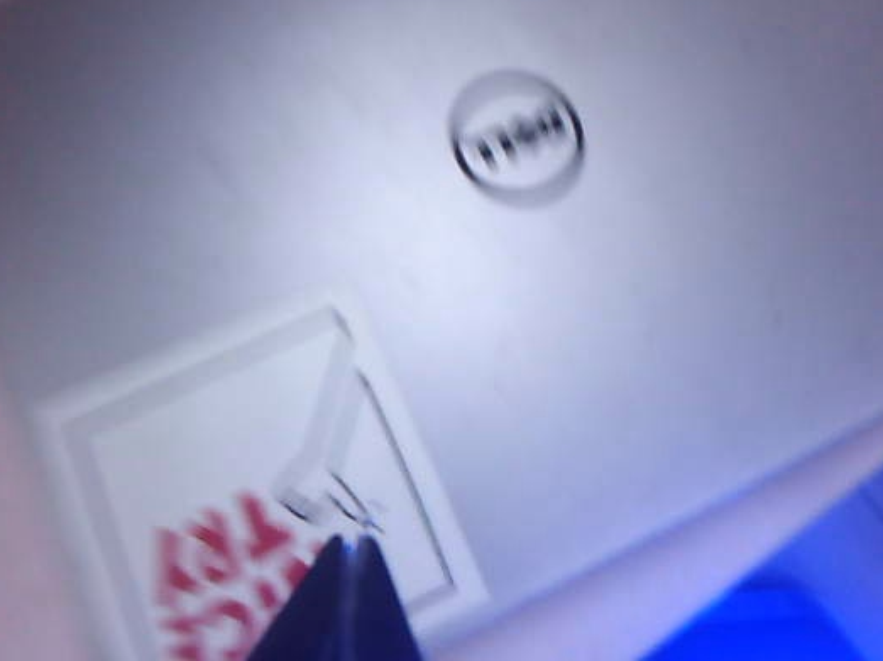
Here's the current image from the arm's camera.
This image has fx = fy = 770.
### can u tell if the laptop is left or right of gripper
Right.

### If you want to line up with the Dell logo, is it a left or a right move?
Right.

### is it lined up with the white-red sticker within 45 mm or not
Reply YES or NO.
NO.

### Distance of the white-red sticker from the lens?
Roughly 199 mm.

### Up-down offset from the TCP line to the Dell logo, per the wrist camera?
2 mm up.

